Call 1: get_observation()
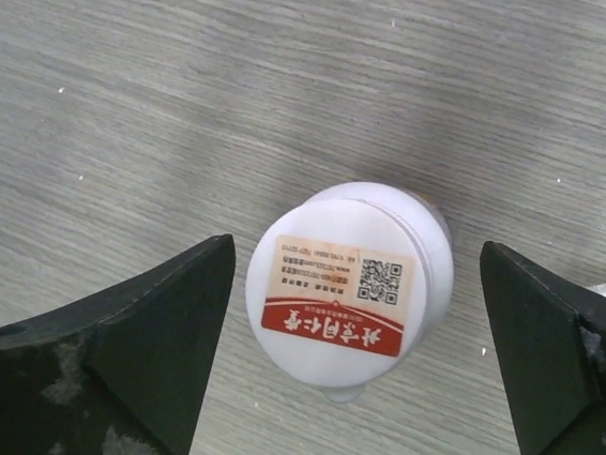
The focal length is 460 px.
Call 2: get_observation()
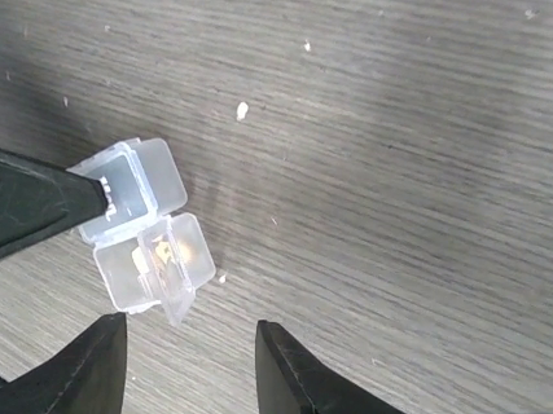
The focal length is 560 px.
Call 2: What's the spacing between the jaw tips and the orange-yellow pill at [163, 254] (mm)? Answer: approximately 52 millimetres
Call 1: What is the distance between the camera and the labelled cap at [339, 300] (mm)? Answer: approximately 95 millimetres
